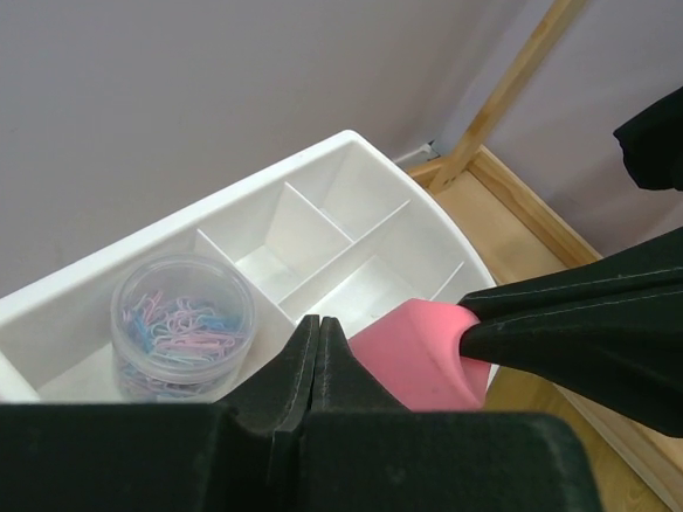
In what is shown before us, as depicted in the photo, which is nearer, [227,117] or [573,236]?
[227,117]

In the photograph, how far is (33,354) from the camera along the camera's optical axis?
170 mm

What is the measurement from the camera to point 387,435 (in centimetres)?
3.2

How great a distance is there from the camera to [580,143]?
708mm

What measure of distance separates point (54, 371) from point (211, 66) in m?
0.262

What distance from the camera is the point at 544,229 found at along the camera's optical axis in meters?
0.763

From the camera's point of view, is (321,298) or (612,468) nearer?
(321,298)

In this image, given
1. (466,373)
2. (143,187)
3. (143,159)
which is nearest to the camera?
(466,373)

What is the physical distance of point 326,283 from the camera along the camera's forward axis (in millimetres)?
264

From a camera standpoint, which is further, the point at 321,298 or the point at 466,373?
the point at 321,298

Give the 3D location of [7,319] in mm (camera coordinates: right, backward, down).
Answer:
(-113, -153, 22)

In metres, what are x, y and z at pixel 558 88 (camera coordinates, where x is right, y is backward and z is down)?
(0.329, -0.698, -0.254)

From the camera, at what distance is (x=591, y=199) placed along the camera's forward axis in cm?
72.9

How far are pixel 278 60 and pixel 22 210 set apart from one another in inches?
9.44

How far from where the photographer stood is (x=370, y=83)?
548 mm

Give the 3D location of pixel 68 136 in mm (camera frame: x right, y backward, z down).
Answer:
(-189, -315, -83)

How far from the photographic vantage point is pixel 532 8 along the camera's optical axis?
670mm

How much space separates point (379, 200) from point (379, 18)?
26.3cm

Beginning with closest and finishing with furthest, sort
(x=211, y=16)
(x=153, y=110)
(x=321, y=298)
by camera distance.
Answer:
(x=321, y=298)
(x=211, y=16)
(x=153, y=110)

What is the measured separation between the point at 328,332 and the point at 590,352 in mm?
77

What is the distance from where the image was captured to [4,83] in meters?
0.262

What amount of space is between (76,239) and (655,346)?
417 mm

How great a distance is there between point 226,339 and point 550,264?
2.191ft
